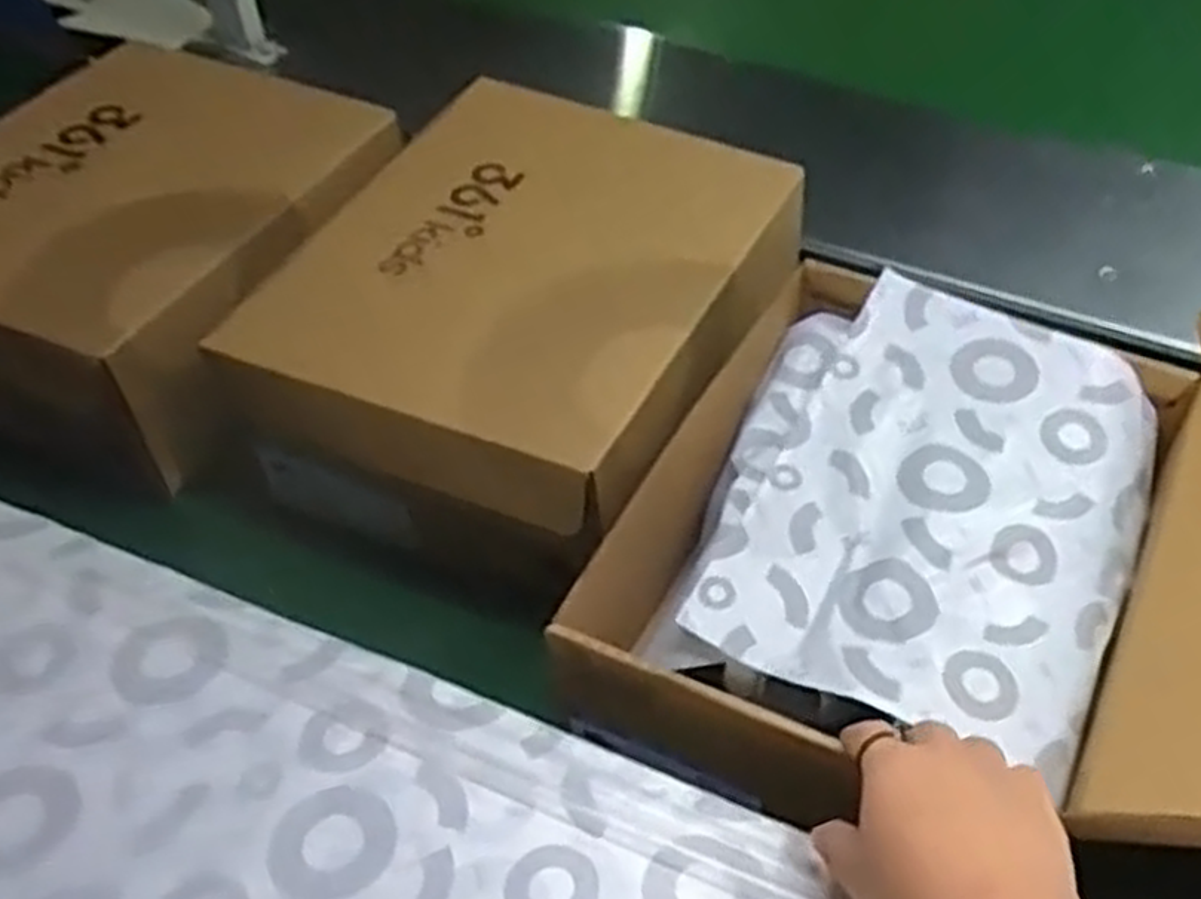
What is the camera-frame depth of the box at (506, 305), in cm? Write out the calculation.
Opposite edges: (650, 123), (355, 531)
Actual size parallel to the image plane ≈ 29.7 cm
Apparent size = √((650 - 355)² + (531 - 123)²) = 503 px
Focal length ≈ 1140 px
Depth = focal length × actual size / apparent size = 1140 × 29.7 / 503 = 67.3 cm
